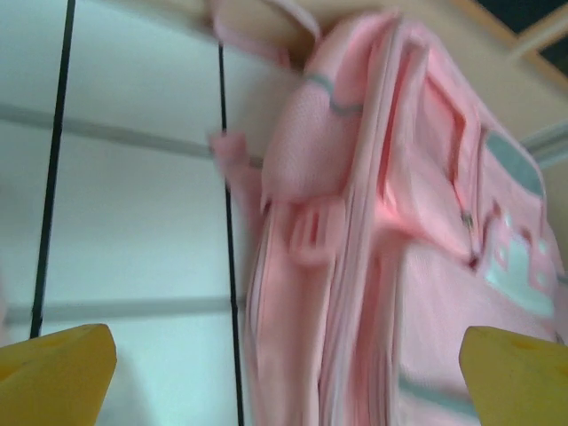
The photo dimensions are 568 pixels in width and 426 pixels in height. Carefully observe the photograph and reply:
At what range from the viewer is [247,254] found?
0.228 metres

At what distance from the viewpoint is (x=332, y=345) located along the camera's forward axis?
0.170 metres

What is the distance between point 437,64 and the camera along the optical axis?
0.945ft

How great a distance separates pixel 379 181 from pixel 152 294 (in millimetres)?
152

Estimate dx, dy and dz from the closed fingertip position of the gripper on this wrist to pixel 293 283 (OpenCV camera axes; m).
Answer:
(0.005, 0.005, 0.106)

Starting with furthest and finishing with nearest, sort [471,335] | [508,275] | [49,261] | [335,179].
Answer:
[508,275]
[335,179]
[49,261]
[471,335]

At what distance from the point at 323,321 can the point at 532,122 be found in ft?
1.651

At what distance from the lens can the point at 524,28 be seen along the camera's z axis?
33.9 centimetres

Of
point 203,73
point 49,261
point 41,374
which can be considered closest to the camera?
point 41,374

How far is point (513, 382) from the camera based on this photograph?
0.247 feet

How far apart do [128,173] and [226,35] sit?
0.148m

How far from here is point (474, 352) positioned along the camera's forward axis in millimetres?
89

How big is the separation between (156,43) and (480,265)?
11.43 inches

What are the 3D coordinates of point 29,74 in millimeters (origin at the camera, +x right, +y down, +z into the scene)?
(-136, -75, 187)

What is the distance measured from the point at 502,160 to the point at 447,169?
0.348ft

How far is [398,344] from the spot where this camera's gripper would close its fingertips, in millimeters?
110

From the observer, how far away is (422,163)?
252 millimetres

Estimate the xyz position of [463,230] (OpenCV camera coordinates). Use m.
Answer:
(0.138, 0.012, 0.266)

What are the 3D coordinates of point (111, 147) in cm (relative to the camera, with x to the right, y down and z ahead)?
(-9.8, -3.8, 19.9)

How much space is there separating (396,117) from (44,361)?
237 millimetres

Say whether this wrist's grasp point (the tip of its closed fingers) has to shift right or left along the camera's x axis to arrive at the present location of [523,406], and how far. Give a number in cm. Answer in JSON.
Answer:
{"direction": "right", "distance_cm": 4.9}

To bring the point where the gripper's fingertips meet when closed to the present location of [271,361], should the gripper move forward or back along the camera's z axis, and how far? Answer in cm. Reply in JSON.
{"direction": "forward", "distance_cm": 9.6}

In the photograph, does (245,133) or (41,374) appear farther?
(245,133)

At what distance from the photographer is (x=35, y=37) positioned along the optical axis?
0.638 ft

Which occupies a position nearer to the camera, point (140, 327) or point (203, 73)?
point (140, 327)

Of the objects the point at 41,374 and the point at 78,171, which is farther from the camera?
the point at 78,171

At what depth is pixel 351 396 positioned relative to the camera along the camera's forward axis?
0.172 metres
